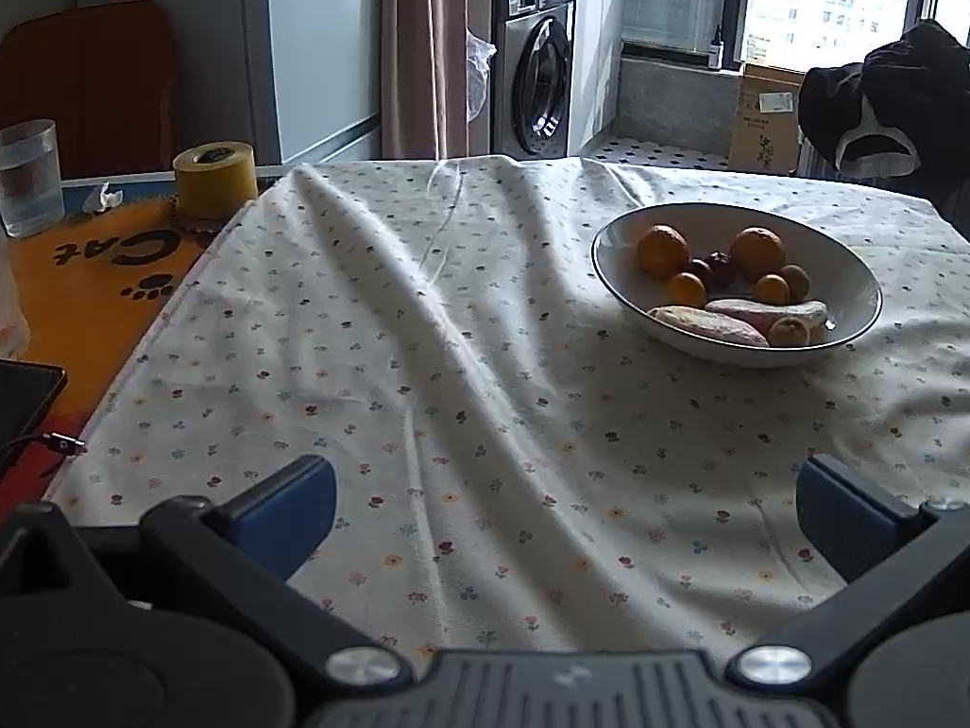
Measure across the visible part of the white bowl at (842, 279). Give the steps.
True span ~ 20.4 cm
Opposite edges: (591, 257), (877, 314)
Apparent span = sqrt((877 - 591)**2 + (314 - 257)**2) = 292 px
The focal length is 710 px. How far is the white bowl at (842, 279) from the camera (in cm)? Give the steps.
Distance = focal length * true span / apparent span = 710 * 20.4 / 292 = 49.6 cm
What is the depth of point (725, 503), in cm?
34.2
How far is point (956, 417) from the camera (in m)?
0.409
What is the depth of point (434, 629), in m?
0.271
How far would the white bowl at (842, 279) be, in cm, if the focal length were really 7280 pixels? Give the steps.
Distance = focal length * true span / apparent span = 7280 * 20.4 / 292 = 508.6 cm
